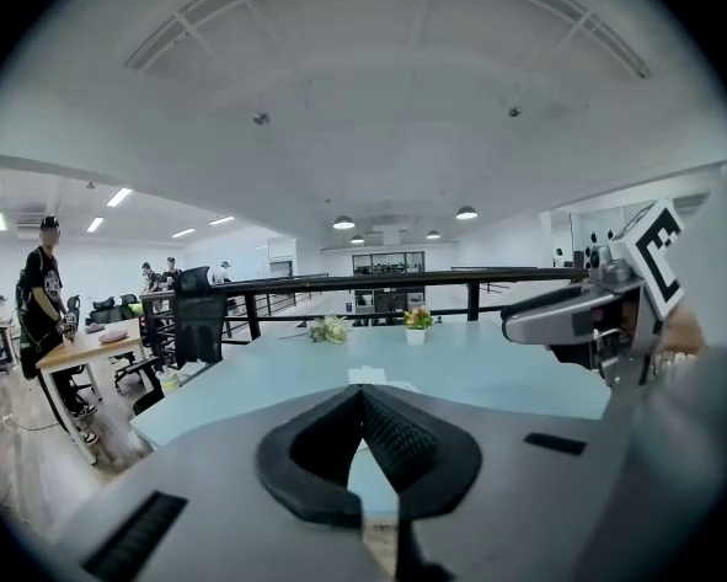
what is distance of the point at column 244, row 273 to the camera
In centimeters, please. 483 cm
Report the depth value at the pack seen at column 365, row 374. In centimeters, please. 38 cm
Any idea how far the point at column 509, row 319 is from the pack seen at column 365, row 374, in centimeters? 31 cm
